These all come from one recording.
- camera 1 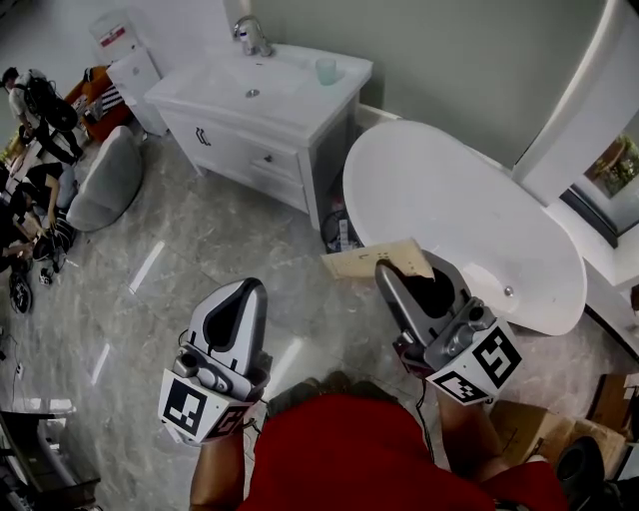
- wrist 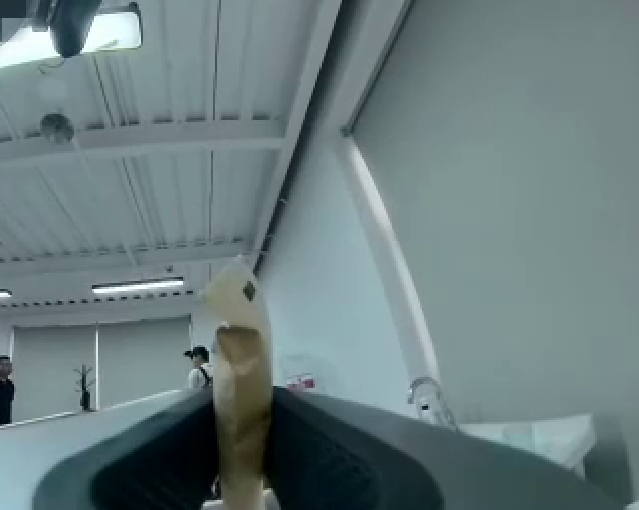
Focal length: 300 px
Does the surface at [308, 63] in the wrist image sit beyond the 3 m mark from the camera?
No.
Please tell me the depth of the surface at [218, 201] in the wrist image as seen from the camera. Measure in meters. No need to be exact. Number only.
2.8
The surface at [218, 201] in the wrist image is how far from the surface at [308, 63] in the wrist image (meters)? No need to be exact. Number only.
1.7
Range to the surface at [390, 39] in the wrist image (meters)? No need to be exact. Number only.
1.4
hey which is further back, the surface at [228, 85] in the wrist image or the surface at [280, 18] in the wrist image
surface at [228, 85] in the wrist image
